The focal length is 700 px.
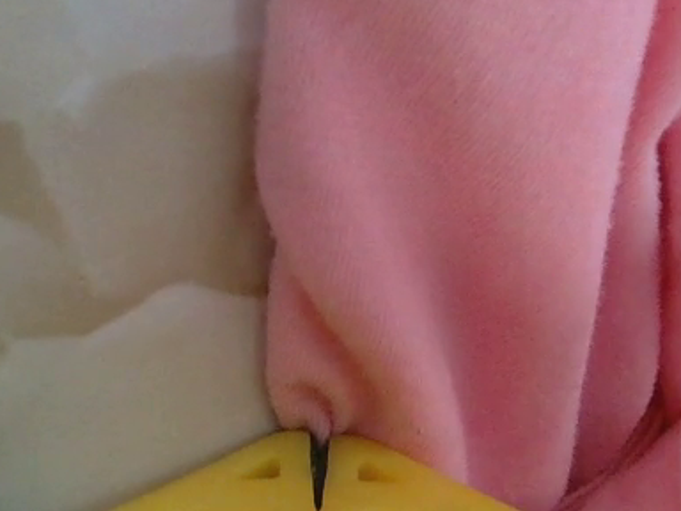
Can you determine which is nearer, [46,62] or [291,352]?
[46,62]

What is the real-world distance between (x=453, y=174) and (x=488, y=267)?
1.3cm

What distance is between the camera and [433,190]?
7.5 cm

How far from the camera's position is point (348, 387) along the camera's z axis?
84 mm

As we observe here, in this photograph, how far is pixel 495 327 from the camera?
0.087m

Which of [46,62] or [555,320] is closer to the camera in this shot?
[46,62]

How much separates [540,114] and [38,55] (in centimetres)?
4.8

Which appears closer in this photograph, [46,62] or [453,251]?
[46,62]

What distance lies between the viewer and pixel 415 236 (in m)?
0.078

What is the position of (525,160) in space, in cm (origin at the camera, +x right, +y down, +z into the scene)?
(2.0, -1.0, 7.4)

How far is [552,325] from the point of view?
0.087 m

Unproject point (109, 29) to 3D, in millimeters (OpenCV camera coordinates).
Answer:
(-21, -20, 61)

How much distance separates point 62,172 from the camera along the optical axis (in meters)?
0.061

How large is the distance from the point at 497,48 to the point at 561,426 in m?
0.056

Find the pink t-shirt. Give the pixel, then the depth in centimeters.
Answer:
[467,89], 6.9 centimeters

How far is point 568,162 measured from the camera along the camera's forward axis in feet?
0.249

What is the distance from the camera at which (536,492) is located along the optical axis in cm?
10.6

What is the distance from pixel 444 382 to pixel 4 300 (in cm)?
5.2
